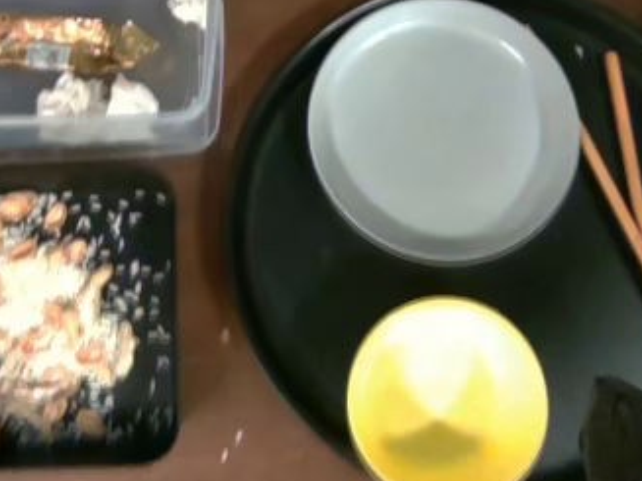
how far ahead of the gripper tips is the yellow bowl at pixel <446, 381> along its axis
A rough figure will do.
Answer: 10 in forward.
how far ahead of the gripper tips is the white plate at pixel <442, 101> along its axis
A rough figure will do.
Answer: 14 in forward.
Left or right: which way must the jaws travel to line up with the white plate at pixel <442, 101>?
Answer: My answer: right.
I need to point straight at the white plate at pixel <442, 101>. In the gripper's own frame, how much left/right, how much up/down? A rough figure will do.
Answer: In the gripper's frame, pointing the fingers straight at the white plate at pixel <442, 101> calls for a shift of 5 in right and 3 in down.
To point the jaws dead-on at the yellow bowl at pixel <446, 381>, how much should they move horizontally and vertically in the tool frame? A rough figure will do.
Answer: To center the yellow bowl at pixel <446, 381> on the tool axis, the gripper moves 4 in right and 9 in down.
